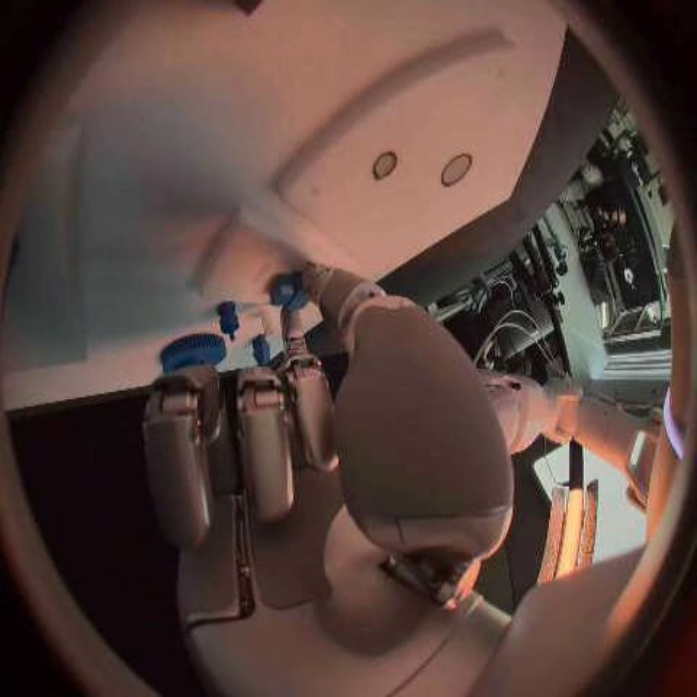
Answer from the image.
- Say the depth of pixel (x=375, y=217). Answer in mm. Roughly is fine. Leave out the unit.
= 104
- Depth estimate for pixel (x=407, y=219), please. Answer in mm. Roughly is fine. Leave out the unit.
= 119
- Guess how far pixel (x=410, y=217) is from the lens. Answer in mm. Roughly is fine. Leave out the unit.
= 117
- Pixel (x=327, y=206) vs pixel (x=392, y=144): is the first one nearer the camera? (Y/N)
= N
- Tell me the distance from the camera to pixel (x=224, y=269). Answer in mm. Roughly is fine. Leave out the unit.
= 84
- How far from pixel (x=407, y=219) is pixel (x=392, y=144)? Answer in mm. Roughly is fine. Leave out the unit.
= 62
- Compute the norm of the vector from pixel (x=410, y=217) to pixel (x=224, y=269). Answer in mm. Roughly is fine. Leave out the unit.
= 117
